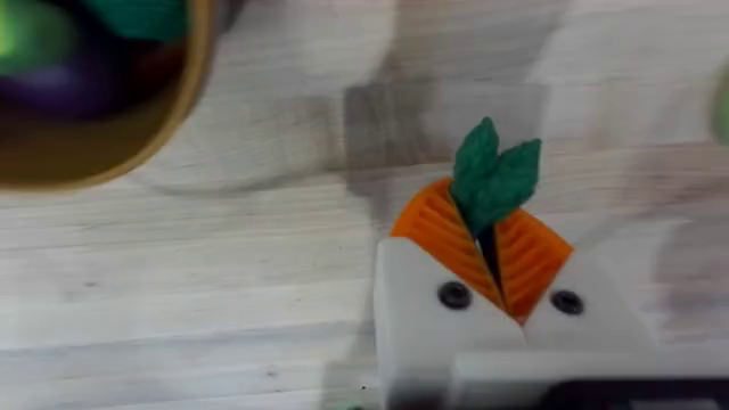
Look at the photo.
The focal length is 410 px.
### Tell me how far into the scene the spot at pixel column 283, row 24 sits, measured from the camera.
Its depth is about 196 mm.

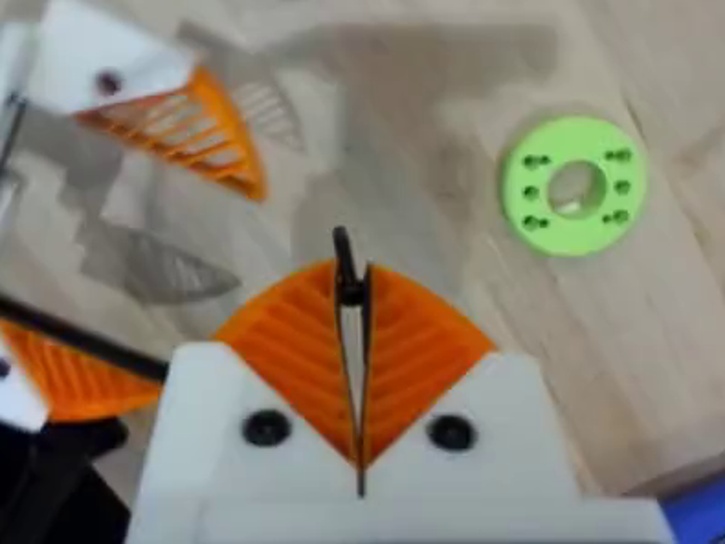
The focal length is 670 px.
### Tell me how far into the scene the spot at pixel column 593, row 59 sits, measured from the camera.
Its depth is about 418 mm.

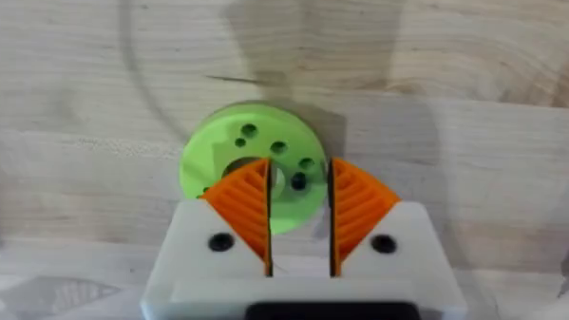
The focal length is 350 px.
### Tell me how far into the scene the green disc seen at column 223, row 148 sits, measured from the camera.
Its depth is about 197 mm.

